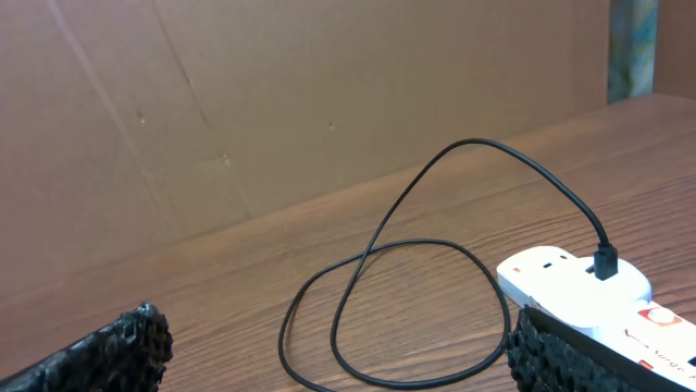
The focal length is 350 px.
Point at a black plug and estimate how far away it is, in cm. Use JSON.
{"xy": [607, 254], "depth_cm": 24.3}
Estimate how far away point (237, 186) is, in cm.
62.6
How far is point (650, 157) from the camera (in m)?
0.425
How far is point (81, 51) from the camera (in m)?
0.529
